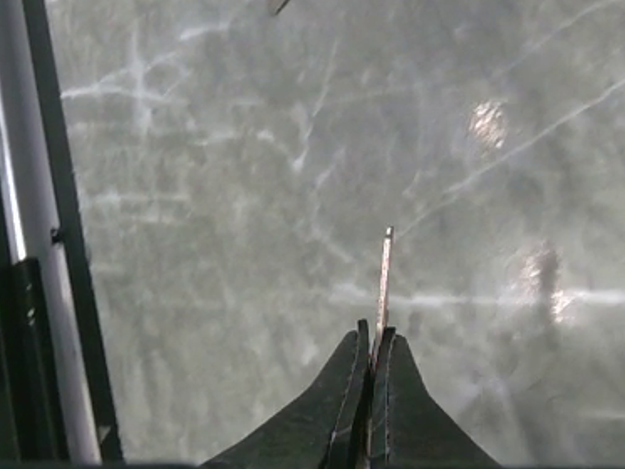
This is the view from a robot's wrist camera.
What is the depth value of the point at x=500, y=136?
183mm or so.
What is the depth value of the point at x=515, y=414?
173mm or so.
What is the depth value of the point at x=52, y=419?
302mm or so.
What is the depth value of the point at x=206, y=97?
259mm or so.
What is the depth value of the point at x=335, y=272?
215mm or so.
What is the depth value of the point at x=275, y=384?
227mm or so.
